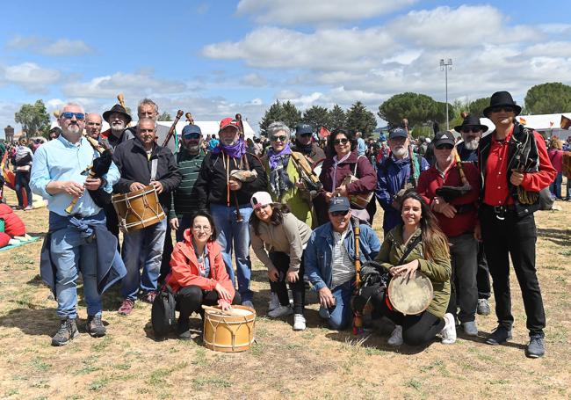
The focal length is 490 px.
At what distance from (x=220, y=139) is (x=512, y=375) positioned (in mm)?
3662

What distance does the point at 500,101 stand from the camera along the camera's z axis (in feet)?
13.6

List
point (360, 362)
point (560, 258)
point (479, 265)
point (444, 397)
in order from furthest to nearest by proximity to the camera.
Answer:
point (560, 258)
point (479, 265)
point (360, 362)
point (444, 397)

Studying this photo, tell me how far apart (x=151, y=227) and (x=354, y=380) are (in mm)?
2856

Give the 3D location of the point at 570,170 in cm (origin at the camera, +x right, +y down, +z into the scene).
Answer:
(553, -58, 955)

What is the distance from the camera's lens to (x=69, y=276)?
4570 millimetres

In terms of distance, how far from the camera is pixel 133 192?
4918mm

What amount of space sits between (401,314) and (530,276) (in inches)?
44.8

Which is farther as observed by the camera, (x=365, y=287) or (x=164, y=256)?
(x=164, y=256)

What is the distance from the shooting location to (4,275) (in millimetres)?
7188

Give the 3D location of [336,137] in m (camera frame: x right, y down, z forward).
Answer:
(0.59, -0.72, 5.67)

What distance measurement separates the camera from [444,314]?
4480 millimetres

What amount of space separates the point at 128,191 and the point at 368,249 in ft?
8.46

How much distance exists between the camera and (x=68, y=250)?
4531 mm

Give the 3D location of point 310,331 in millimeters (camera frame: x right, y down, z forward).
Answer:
(253, 1332, 4984)

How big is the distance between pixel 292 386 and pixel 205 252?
1730mm

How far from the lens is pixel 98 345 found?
15.1 feet

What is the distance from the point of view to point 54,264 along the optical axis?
4.55m

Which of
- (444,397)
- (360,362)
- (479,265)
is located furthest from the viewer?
(479,265)

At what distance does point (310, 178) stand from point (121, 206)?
208cm

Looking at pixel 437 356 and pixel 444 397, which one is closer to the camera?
pixel 444 397

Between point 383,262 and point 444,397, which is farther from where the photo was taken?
point 383,262

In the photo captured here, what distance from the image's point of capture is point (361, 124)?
70000mm
